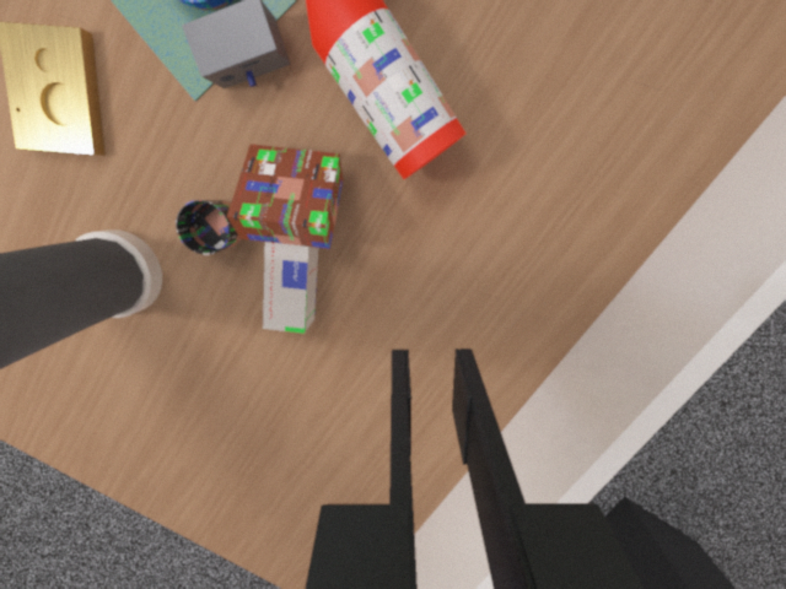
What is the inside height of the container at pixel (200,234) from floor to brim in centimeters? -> Approximately 2.9cm.
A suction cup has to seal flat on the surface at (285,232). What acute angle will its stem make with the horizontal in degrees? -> Approximately 37°.
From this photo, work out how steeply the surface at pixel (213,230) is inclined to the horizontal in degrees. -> Approximately 0°.
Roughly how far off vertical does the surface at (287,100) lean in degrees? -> Approximately 90°.
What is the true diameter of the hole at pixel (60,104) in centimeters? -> Approximately 3.8cm.
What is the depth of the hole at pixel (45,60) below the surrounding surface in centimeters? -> Approximately 0.4cm.
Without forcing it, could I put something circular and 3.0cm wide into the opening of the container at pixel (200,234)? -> Yes.
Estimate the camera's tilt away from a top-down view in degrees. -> Approximately 15°.
